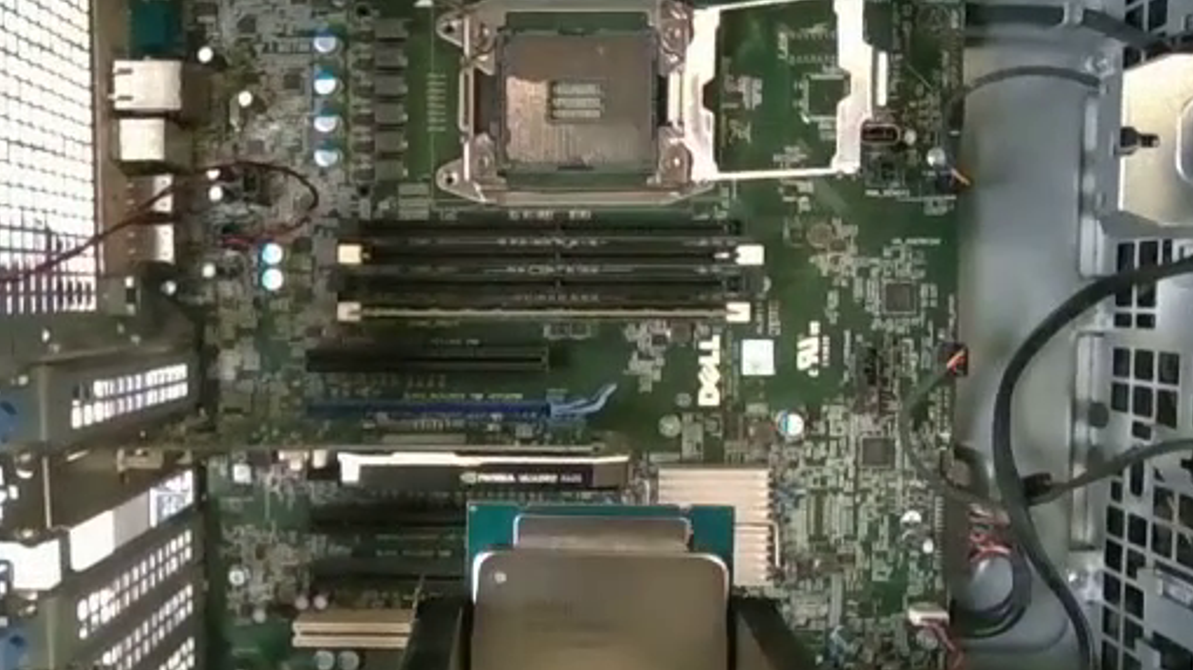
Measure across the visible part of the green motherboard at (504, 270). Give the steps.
Actual size ≈ 28.1 cm
Edges: (206, 279), (955, 257)
Size in the image = sqrt((955 - 206)^2 + (279 - 257)^2) = 749 px
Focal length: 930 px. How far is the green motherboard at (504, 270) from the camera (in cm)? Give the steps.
Depth = focal length * actual size / size in the image = 930 * 28.1 / 749 = 34.9 cm
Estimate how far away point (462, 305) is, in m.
0.343
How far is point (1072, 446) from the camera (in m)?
0.365
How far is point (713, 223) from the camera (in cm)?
33.9
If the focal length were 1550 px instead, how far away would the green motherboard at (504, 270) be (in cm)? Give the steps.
Depth = focal length * actual size / size in the image = 1550 * 28.1 / 749 = 58.2 cm
